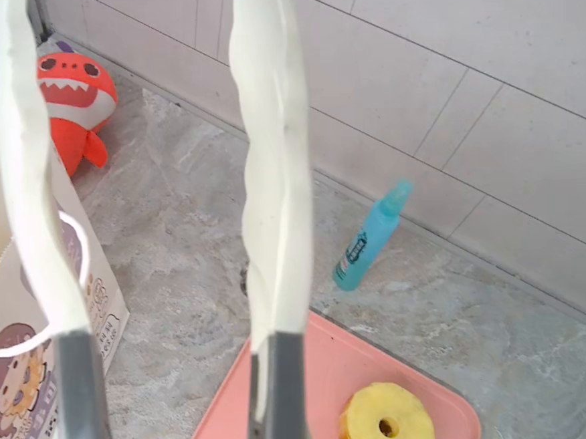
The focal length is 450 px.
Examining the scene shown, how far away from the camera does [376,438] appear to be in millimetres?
454

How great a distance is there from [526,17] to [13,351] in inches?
20.30

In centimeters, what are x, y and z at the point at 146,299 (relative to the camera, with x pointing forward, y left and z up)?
(52.8, 18.2, -9.2)

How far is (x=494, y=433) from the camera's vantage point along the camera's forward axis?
0.541m

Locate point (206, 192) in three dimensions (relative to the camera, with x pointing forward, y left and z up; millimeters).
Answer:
(635, 125, 32)

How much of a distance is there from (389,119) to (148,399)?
0.433 meters

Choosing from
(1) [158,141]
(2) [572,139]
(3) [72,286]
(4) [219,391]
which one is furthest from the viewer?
(1) [158,141]

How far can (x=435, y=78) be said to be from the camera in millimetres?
575

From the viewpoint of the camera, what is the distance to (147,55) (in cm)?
72.3

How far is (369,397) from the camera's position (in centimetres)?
47.6

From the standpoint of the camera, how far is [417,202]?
68.9cm

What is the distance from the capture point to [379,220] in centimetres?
50.2

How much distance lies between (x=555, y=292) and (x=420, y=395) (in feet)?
0.842

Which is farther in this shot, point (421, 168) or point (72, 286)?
point (421, 168)

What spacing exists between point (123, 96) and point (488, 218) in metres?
0.541

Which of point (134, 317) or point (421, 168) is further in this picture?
point (421, 168)

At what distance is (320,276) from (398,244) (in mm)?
121

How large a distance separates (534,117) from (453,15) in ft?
0.434

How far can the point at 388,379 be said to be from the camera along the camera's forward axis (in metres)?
0.541

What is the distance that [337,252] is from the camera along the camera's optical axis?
62.7cm

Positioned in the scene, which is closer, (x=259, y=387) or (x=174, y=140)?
(x=259, y=387)

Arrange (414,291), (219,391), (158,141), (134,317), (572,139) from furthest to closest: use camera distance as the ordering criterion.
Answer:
(158,141) → (414,291) → (572,139) → (134,317) → (219,391)

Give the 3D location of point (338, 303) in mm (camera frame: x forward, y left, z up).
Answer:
(587, -53, -103)
